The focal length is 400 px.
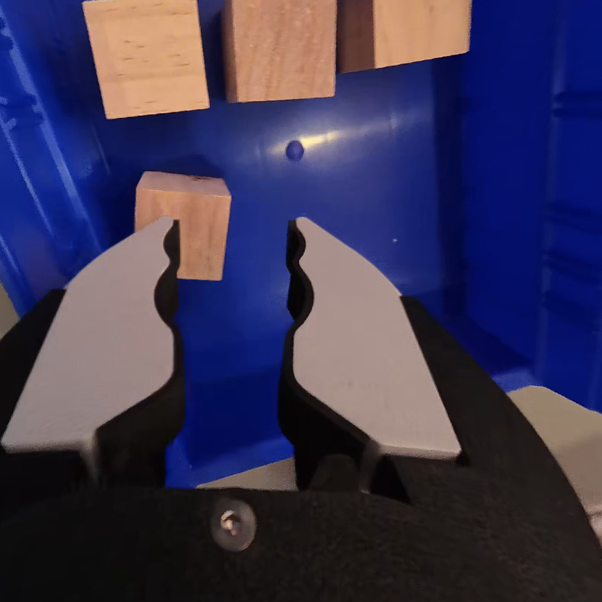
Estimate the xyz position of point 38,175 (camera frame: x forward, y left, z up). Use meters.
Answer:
(0.107, 0.082, 0.039)

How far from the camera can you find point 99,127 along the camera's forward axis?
0.16 meters

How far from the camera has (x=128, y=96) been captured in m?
0.13

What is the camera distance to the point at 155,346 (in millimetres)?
77

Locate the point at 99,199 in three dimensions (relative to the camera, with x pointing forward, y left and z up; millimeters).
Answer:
(152, 86, 43)

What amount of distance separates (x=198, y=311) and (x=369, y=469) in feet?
0.55

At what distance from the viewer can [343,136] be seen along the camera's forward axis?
0.20m

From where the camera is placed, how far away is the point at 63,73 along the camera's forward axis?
137mm

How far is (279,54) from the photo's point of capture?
0.448 ft

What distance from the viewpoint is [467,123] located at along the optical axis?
8.32 inches

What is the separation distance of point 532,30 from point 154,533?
20.9 centimetres

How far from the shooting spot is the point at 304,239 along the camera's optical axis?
114mm

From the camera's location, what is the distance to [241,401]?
0.24m

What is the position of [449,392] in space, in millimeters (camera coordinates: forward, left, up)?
(80, -25, -15)

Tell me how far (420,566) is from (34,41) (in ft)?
0.57
